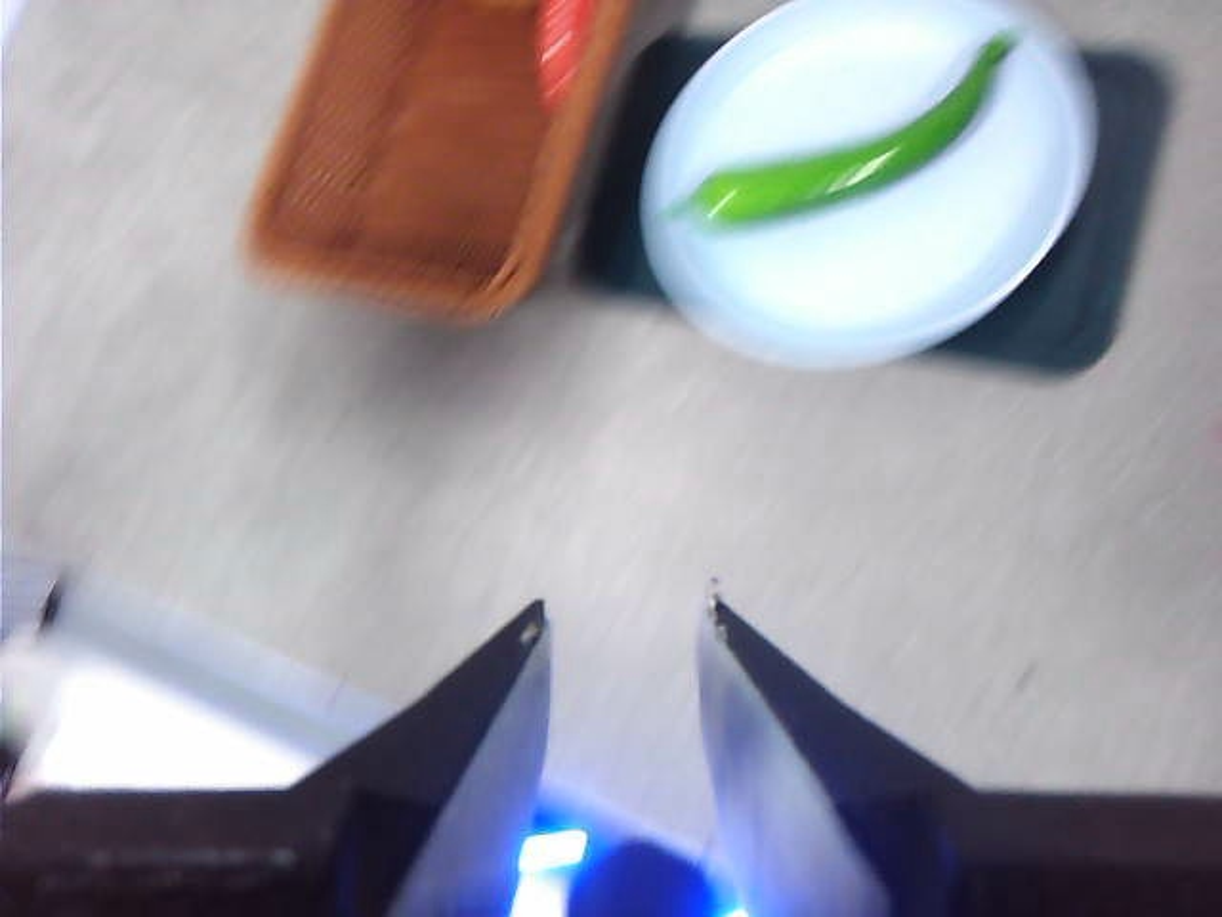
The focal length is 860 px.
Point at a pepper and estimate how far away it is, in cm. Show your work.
Position in the image: (848, 161)
Edge pixels: (715, 221), (989, 87)
Apparent span = sqrt((989 - 715)^2 + (221 - 87)^2) = 305 px
Real span: about 13.9 cm
Depth = focal length * real span / apparent span = 860 * 13.9 / 305 = 39.2 cm
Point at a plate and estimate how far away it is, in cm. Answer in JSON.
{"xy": [860, 279], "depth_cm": 42.1}
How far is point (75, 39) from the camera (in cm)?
70.6
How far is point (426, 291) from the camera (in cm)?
44.0
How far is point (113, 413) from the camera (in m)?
0.592
